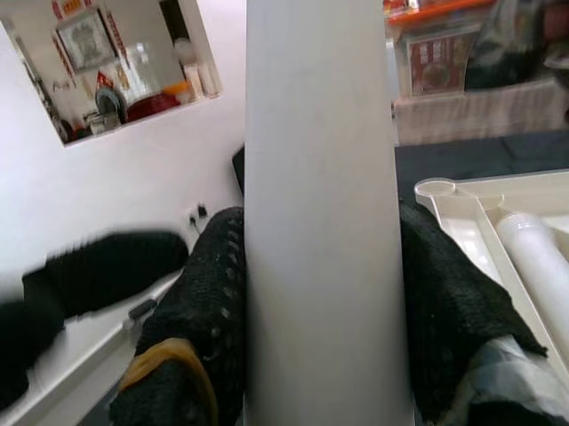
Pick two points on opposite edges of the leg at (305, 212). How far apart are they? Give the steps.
Actual size ≈ 3.1 cm
Edge pixels: (245, 214), (397, 211)
Size in pixels = sqrt((397 - 245)^2 + (214 - 211)^2) = 152 px
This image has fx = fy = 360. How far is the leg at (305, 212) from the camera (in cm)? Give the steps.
Distance from the camera = focal length * actual size / size in pixels = 360 * 3.1 / 152 = 7.3 cm
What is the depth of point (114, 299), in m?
0.150
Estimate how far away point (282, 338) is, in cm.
6.9
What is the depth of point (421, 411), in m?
0.064
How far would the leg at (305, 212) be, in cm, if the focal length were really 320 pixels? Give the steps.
Distance from the camera = focal length * actual size / size in pixels = 320 * 3.1 / 152 = 6.5 cm
